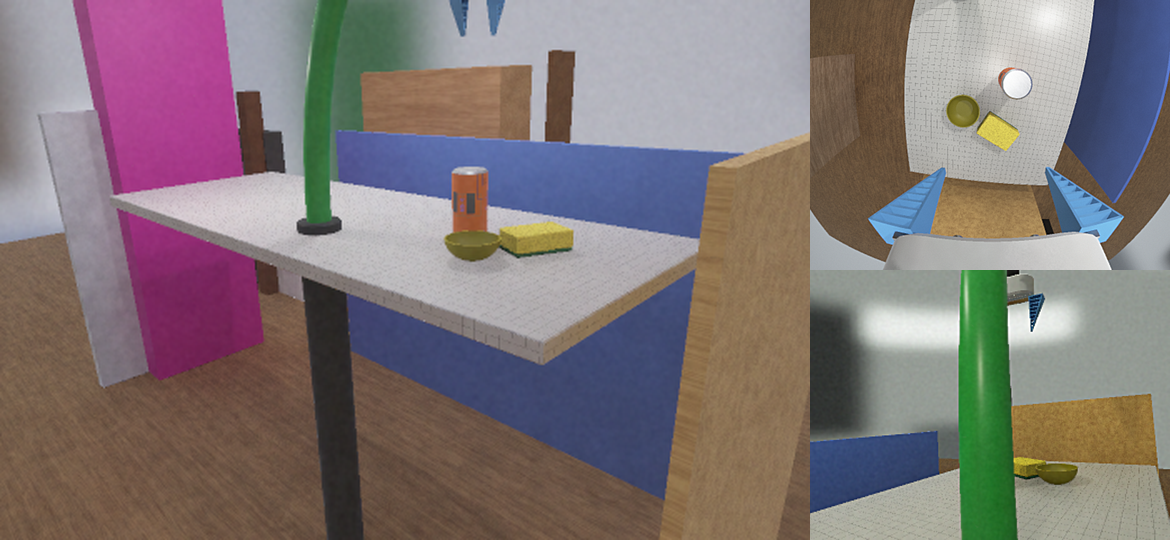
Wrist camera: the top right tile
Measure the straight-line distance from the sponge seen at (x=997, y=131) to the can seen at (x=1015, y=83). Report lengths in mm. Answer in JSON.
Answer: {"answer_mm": 171}
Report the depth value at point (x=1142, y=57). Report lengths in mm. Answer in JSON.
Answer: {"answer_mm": 398}
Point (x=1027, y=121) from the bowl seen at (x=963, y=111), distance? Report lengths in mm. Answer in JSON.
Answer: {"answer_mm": 194}
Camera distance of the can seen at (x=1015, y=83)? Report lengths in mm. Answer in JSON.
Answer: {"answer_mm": 324}
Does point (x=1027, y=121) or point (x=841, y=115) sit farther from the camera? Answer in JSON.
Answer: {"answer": "point (x=841, y=115)"}
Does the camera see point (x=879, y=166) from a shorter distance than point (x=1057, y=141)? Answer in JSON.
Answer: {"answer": false}
